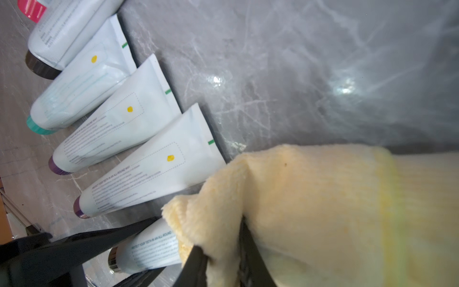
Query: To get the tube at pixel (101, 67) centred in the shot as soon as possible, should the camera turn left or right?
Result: left
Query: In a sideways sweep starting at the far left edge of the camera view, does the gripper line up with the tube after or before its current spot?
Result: before
